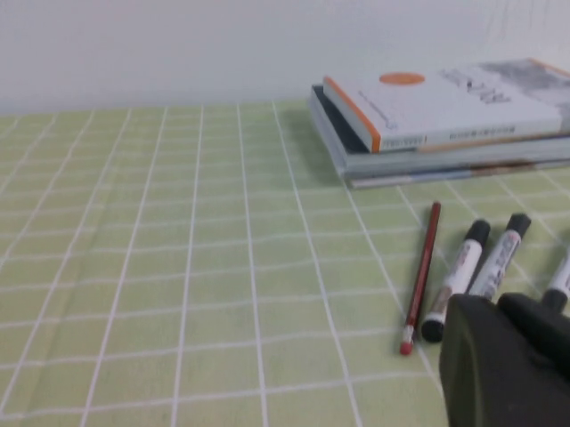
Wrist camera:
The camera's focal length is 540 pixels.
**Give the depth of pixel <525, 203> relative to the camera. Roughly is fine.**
469 millimetres, roughly.

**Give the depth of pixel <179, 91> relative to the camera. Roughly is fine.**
729 millimetres, roughly.

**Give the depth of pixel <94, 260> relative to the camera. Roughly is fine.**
420 millimetres, roughly.

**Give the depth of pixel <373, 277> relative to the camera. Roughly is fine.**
385 millimetres, roughly.

